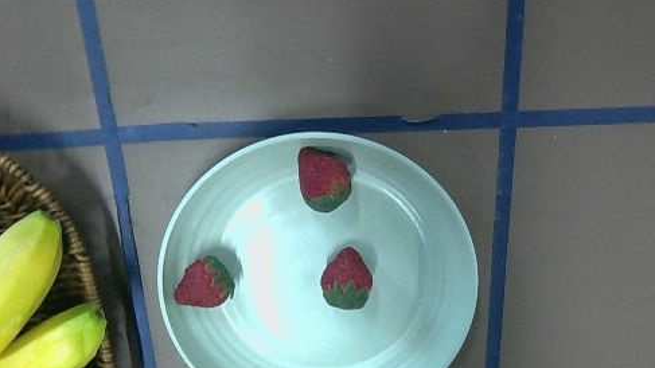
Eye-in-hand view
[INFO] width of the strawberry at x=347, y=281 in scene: 0.032 meters.
